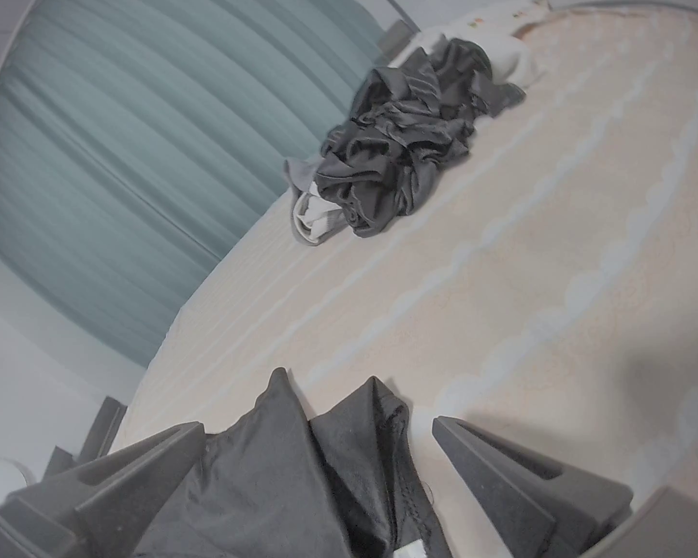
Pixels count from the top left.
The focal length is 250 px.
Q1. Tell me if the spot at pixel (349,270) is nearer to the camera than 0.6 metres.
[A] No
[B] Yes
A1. B

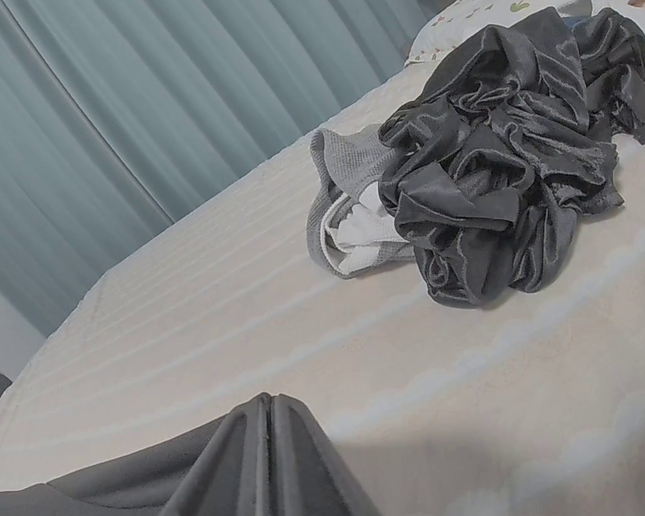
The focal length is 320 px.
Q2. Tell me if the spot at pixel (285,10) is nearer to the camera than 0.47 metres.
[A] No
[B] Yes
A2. A

